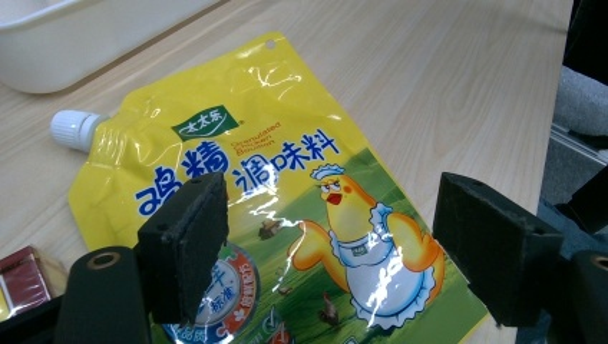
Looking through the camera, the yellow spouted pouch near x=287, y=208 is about 14 centimeters away.
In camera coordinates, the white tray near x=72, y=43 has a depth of 17 centimeters.
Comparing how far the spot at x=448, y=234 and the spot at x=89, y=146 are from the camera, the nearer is the spot at x=448, y=234.
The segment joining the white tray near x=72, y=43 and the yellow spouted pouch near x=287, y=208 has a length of 15 centimeters.
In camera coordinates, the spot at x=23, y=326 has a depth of 6 centimeters.
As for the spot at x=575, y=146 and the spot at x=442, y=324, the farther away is the spot at x=575, y=146.
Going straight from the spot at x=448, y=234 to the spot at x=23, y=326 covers 10 centimeters.
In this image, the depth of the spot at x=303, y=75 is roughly 20 centimeters.
